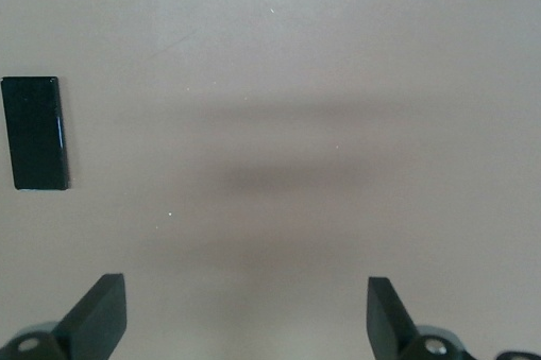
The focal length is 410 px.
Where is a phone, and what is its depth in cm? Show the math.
Location: (31, 97)
Opposite edges: (28, 76), (42, 189)
Size in the image = sqrt((42 - 28)**2 + (189 - 76)**2) = 114 px
Actual size ~ 15.7 cm
Distance = focal length * actual size / size in the image = 410 * 15.7 / 114 = 56.5 cm
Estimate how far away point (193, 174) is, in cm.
57.8
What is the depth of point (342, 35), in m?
0.54
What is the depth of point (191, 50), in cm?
53.9
